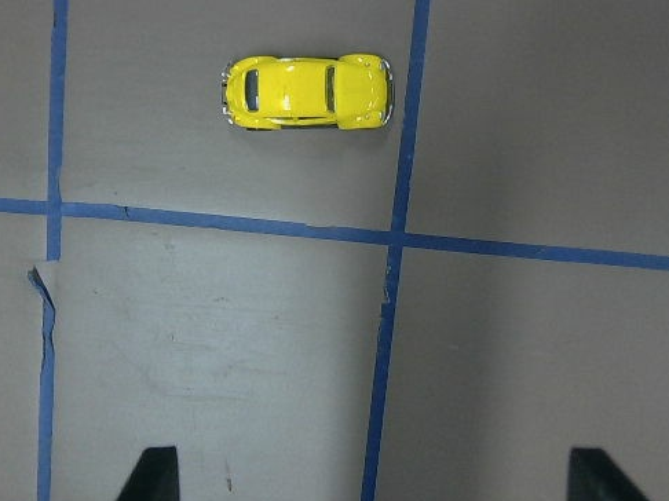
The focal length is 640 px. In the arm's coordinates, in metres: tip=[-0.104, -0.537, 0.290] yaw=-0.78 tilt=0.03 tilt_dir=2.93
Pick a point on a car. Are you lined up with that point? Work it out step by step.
Car: at (344, 92)
Where the gripper would land: (346, 265)
Error right in the picture ≈ -0.001 m
Error up in the picture ≈ 0.117 m
Picture right, in the arm's axes = (cos(yaw), sin(yaw)) = (cos(-0.78), sin(-0.78)) = (0.711, -0.703)
Picture up, in the arm's axes = (-sin(yaw), cos(yaw)) = (0.703, 0.711)
Move = error right × picture right + error up × picture up = -0.001 × (0.711, -0.703) + 0.117 × (0.703, 0.711) = (0.082, 0.084) m
New position = tip + move = (-0.104, -0.537) + (0.082, 0.084) = (-0.022, -0.453) m
Length of the move = √(0.082² + 0.084²) = 0.117 m
Lined up (within 0.02 m)? 0.117 ≥ 0.02, so no
